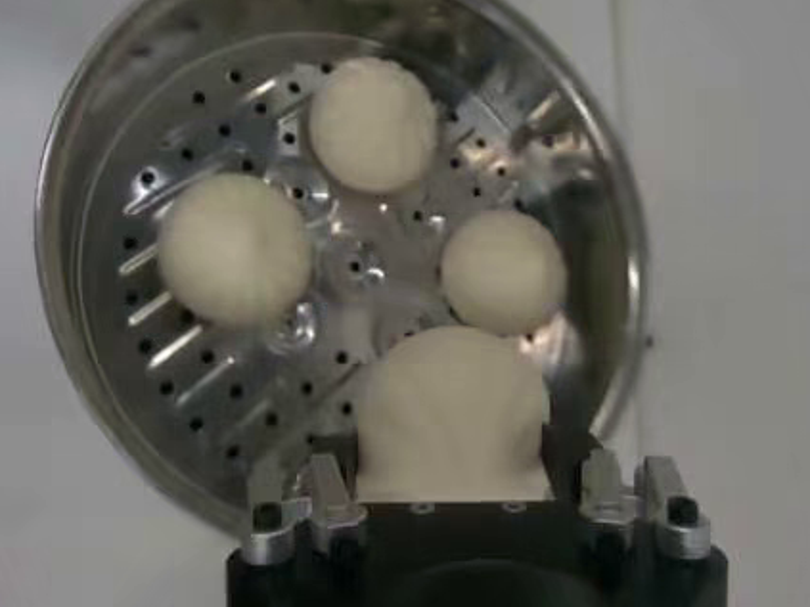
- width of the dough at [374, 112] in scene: 0.069 m.
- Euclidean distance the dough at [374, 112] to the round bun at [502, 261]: 0.105 m.
